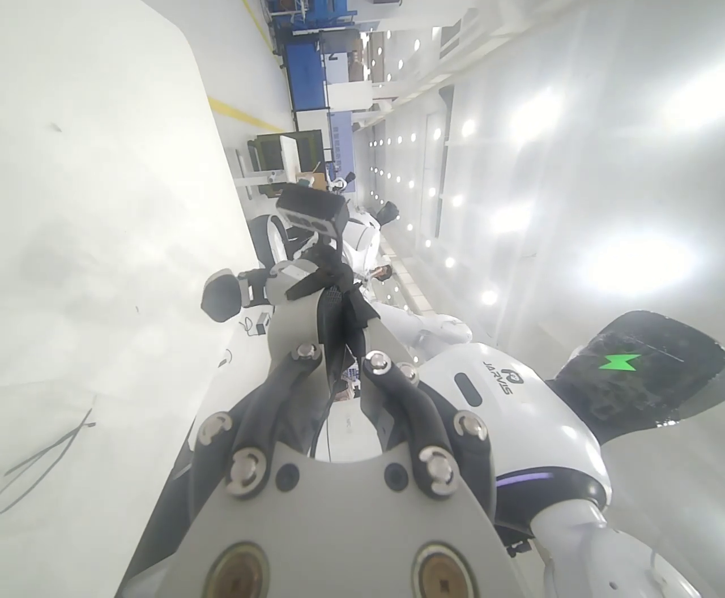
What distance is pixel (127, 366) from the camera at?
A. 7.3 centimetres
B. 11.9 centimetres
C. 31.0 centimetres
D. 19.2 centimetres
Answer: C. 31.0 centimetres
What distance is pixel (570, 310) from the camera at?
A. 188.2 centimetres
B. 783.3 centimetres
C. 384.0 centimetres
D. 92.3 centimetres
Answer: C. 384.0 centimetres
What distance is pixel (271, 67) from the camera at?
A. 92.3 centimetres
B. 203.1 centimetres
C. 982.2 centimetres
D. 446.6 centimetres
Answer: D. 446.6 centimetres
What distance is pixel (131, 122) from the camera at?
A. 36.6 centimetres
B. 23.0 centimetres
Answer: A. 36.6 centimetres
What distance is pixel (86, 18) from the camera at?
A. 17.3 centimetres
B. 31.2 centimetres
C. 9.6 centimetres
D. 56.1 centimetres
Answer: B. 31.2 centimetres
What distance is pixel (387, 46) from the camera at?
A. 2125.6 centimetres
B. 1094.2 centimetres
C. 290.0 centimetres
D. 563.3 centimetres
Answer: D. 563.3 centimetres
